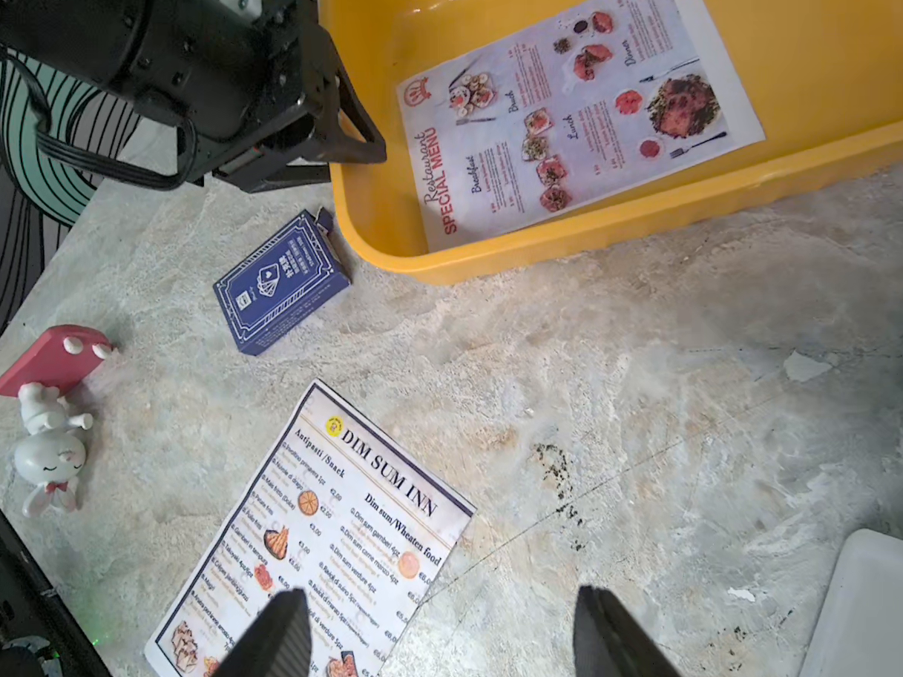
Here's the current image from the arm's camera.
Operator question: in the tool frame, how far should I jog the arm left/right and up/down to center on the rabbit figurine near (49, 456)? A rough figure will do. 11 in left, then 6 in down
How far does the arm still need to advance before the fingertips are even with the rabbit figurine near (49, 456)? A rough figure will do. about 9 in
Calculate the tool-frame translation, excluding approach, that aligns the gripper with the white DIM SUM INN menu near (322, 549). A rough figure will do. 3 in left, then 7 in down
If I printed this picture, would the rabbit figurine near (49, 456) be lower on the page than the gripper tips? no
